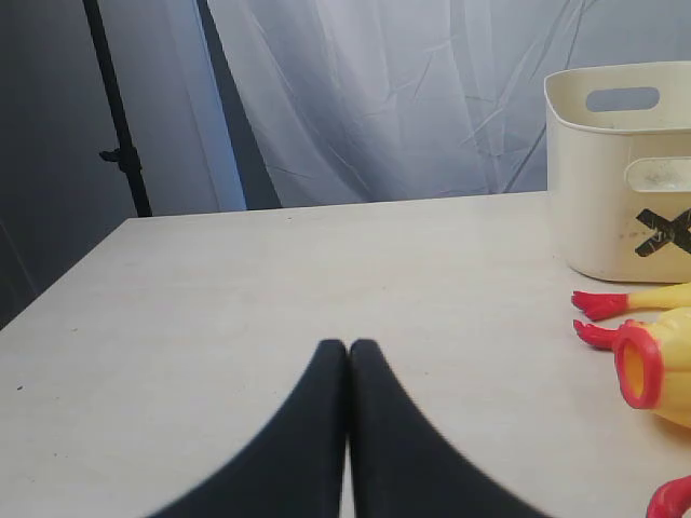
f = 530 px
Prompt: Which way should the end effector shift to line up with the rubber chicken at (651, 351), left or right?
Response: Right, I think.

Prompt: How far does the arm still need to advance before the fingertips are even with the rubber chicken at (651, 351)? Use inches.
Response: I'd say 6.0 inches.

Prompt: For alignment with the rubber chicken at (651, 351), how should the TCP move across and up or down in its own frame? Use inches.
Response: You'd move 6.6 inches right and 3.6 inches down.

